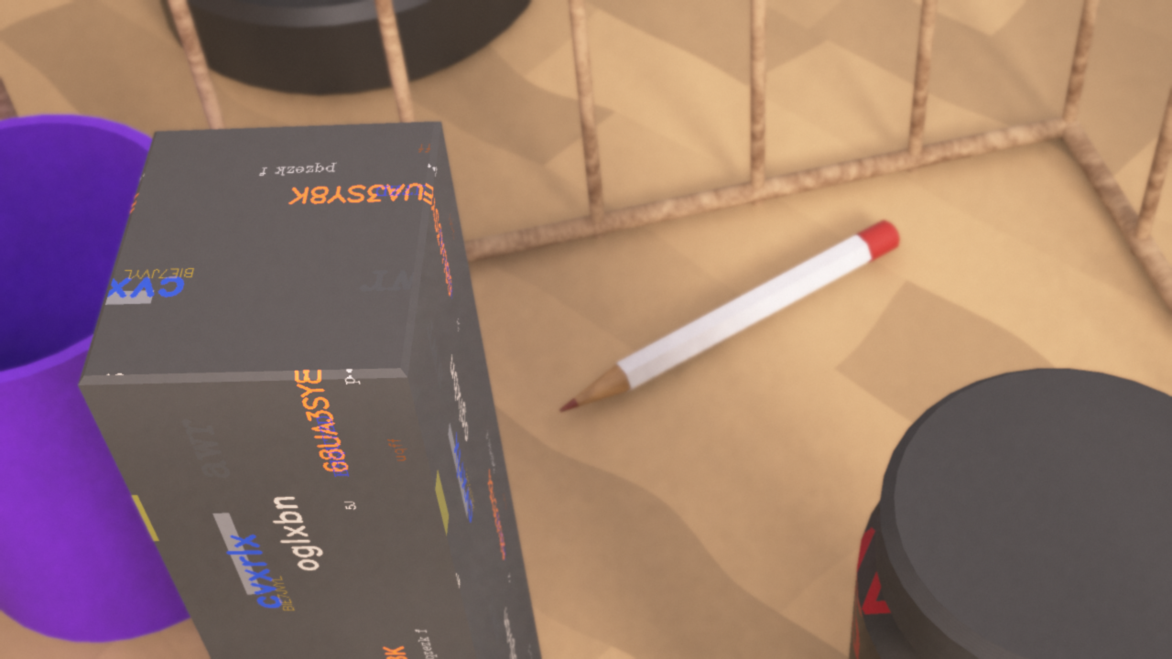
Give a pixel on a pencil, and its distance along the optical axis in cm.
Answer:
[741, 313], 44.0 cm

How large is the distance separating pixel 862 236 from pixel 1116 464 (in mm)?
217

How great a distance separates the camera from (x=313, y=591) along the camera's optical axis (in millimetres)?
229

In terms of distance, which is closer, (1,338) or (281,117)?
(1,338)

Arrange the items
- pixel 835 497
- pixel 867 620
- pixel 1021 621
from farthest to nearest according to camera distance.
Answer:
pixel 835 497 → pixel 867 620 → pixel 1021 621

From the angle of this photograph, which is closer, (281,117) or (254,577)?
(254,577)

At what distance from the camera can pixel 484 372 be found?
258 millimetres

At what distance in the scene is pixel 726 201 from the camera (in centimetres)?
47.2

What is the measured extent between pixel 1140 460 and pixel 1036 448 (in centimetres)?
1.5

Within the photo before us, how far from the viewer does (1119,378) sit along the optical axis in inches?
9.94

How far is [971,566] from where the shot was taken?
0.23m

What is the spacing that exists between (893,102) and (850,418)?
0.12m

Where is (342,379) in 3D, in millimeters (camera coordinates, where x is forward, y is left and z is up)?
(194, 29, -6)

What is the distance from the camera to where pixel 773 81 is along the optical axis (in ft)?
1.69

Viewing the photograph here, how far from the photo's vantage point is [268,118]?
1.707 feet

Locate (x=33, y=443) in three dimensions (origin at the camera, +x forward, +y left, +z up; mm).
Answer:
(339, 114, -23)

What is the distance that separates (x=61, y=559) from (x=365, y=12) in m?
0.20

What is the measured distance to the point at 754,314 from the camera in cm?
44.2
